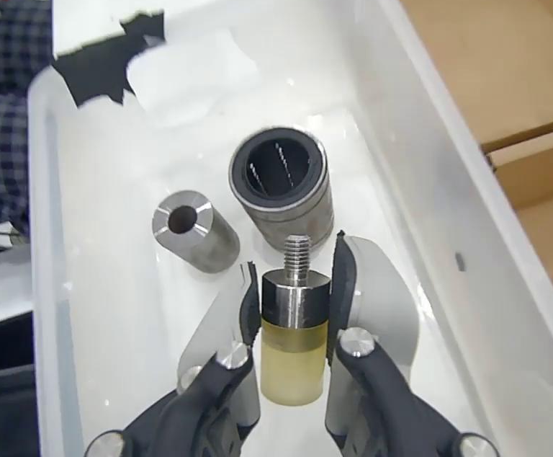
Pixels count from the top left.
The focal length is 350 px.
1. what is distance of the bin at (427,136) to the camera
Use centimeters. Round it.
about 16 centimeters
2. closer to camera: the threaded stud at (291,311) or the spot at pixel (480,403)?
the threaded stud at (291,311)
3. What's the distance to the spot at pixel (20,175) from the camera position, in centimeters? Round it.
about 45 centimeters
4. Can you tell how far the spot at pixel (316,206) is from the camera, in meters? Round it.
about 0.18 meters
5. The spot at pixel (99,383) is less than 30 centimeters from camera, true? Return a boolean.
true
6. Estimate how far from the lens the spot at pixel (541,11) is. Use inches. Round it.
about 10 inches
